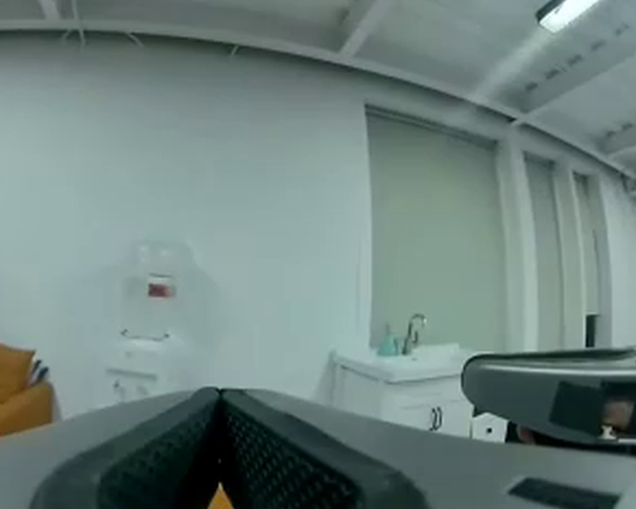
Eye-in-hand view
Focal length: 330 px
How far does the camera sit from the point at column 453, row 125? Tell me briefly. The estimated depth of the point at column 453, row 125 from the camera is 9.1 feet.
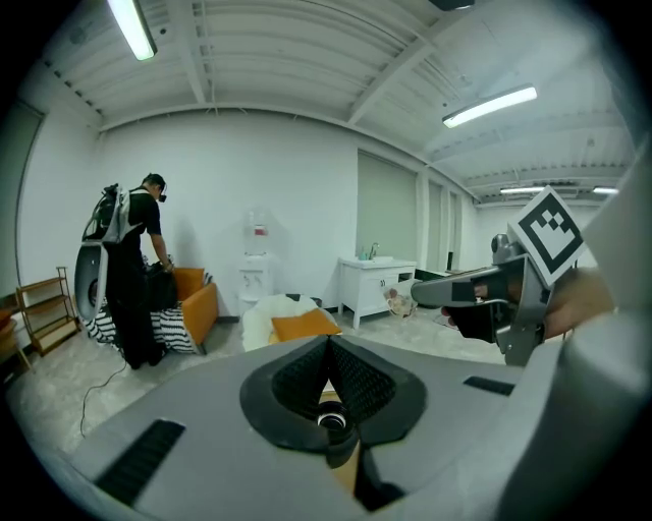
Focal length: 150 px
How far does the camera sit from the orange sofa @ column 195, row 305? Tell me briefly. The estimated depth of the orange sofa @ column 195, row 305 from the camera is 3.4 feet.
